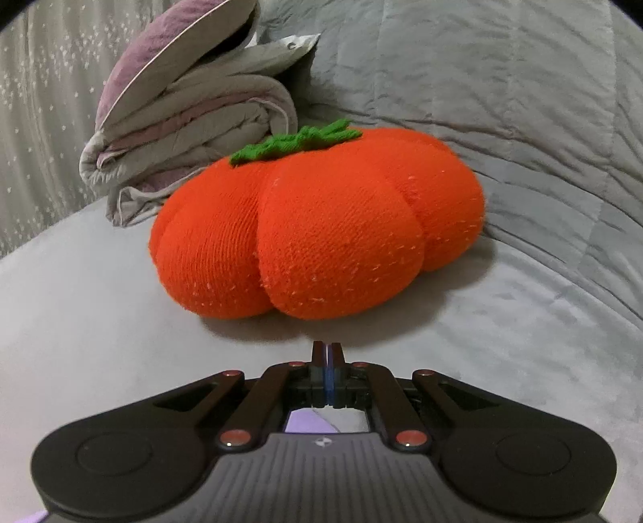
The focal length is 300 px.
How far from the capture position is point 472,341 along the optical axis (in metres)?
0.21

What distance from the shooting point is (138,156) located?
0.52 meters

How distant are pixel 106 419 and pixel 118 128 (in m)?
0.66

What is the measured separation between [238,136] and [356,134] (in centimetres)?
42.5

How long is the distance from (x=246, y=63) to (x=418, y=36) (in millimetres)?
385

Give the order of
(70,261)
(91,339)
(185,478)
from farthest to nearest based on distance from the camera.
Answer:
1. (70,261)
2. (91,339)
3. (185,478)

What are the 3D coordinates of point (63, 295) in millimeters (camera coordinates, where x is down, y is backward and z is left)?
(29, -379, 451)

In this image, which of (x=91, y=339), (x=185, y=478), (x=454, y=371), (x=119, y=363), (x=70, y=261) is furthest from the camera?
(x=70, y=261)

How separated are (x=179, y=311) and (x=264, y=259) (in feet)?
0.56

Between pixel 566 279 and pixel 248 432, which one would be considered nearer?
pixel 248 432

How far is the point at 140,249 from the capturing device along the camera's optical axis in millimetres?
456

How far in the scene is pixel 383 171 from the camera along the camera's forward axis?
8.59 inches

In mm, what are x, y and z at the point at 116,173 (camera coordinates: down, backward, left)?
(-228, -510, 445)

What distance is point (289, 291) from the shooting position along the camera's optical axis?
197mm

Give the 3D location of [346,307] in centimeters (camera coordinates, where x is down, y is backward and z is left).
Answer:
(2.1, -21.7, -1.8)

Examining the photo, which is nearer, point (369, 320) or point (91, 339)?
point (369, 320)

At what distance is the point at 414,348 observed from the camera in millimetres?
223

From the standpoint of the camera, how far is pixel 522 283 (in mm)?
241

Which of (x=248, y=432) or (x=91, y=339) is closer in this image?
(x=248, y=432)

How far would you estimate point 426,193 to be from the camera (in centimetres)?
21.2

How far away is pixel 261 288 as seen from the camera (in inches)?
8.47

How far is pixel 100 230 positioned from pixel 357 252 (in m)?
0.71

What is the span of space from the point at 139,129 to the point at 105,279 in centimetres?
34.2
